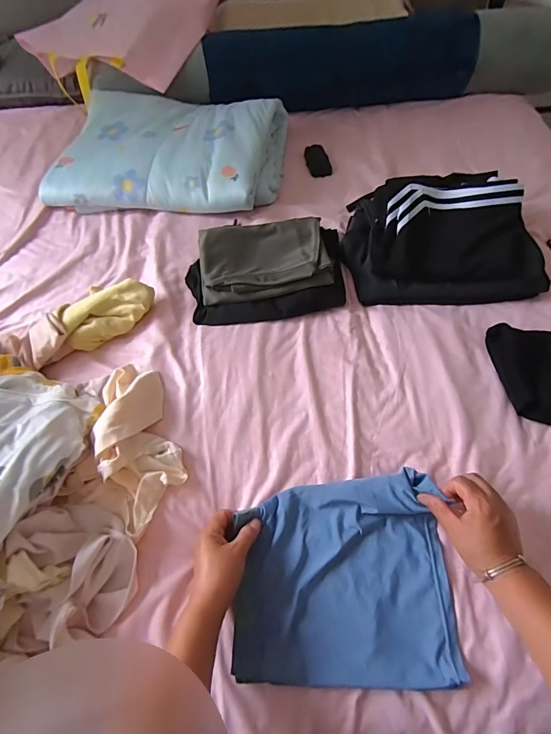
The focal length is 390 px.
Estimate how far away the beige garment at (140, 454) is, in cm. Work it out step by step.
Edge pixels: (112, 373), (151, 518)
Real span: about 21.7 cm
Span in pixels = sqrt((151 - 112)^2 + (518 - 373)^2) = 150 px
Distance = focal length * real span / span in pixels = 390 * 21.7 / 150 = 56.4 cm
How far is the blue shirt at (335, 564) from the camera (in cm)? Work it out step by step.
Edge pixels: (231, 611), (455, 611)
Real span: about 27.0 cm
Span in pixels = 455 - 231 = 224 px
Distance = focal length * real span / span in pixels = 390 * 27.0 / 224 = 47.0 cm
